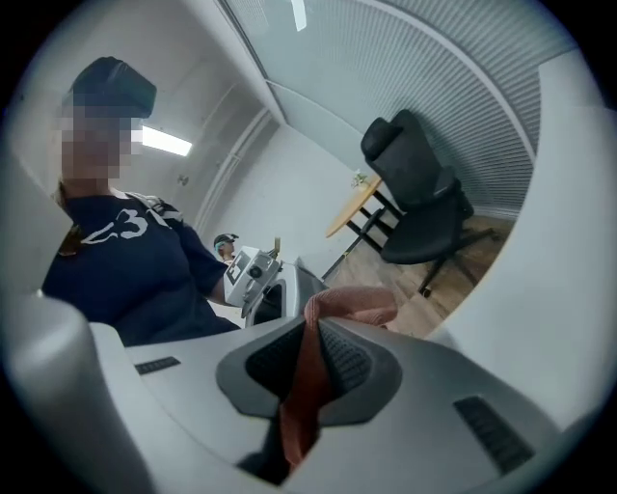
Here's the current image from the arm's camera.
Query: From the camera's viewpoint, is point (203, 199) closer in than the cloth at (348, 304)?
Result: No
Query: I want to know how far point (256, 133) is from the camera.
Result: 212.8 centimeters
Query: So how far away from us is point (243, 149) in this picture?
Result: 217.8 centimeters
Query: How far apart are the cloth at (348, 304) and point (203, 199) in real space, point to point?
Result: 330.2 centimeters
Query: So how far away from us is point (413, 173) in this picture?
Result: 76.6 centimeters
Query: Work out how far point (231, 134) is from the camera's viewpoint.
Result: 208.5 centimeters
